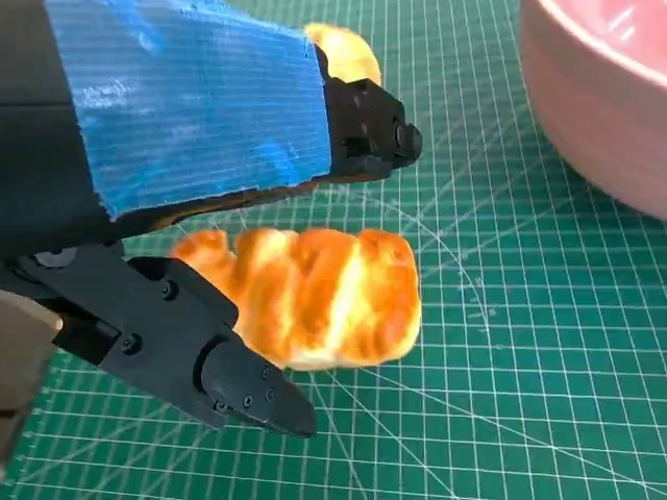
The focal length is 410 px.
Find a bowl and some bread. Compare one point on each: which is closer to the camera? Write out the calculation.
Bowl: at (594, 54), depth: about 13.4 cm
Bread: at (325, 297), depth: about 15.6 cm
Compare the depths: 13.4 < 15.6
Closer: bowl
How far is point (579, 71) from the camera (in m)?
0.14
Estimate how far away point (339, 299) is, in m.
0.15
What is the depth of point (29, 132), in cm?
4.7
